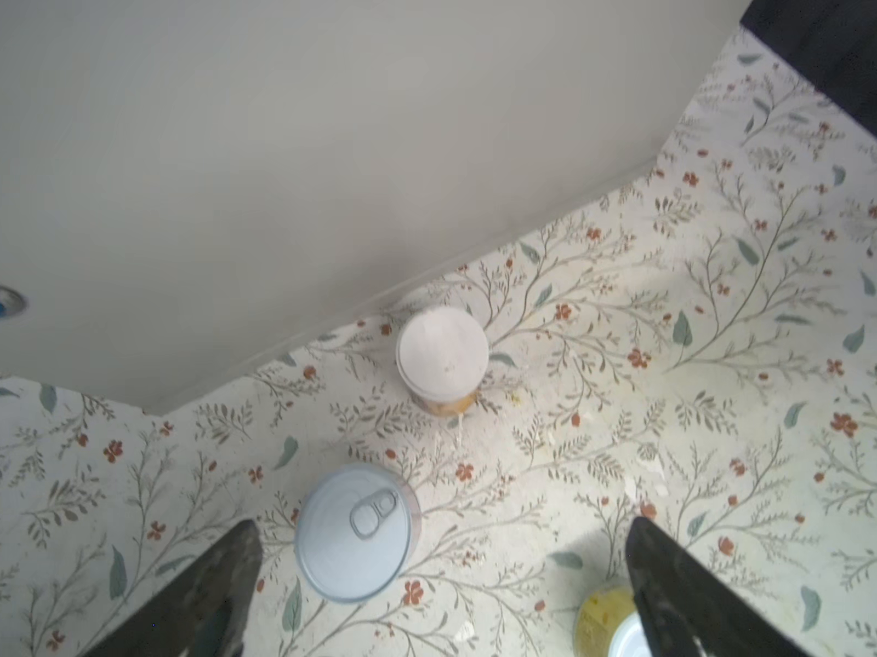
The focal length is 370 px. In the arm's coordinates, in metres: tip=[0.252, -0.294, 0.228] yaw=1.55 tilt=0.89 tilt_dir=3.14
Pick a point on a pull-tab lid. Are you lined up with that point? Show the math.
Pull-tab lid: pixel (354, 518)
Spot straight below the gripper: (445, 517)
Error right in the picture ~ -0.058 m
Error up in the picture ~ 0.002 m
Picture right, in the arm's axes = (cos(yaw), sin(yaw)) = (cos(1.55), sin(1.55)) = (0.021, 1.000)
Picture up, in the arm's axes = (-sin(yaw), cos(yaw)) = (-1.000, 0.021)
Move = error right * picture right + error up * picture up = -0.058 * (0.021, 1.000) + 0.002 * (-1.000, 0.021) = (-0.003, -0.058) m
New position = tip + move = (0.252, -0.294) + (-0.003, -0.058) = (0.249, -0.352) m
Distance to move = sqrt((-0.003)**2 + (-0.058)**2) = 0.058 m
Lined up (within 0.02 m)? 0.058 >= 0.02, so no
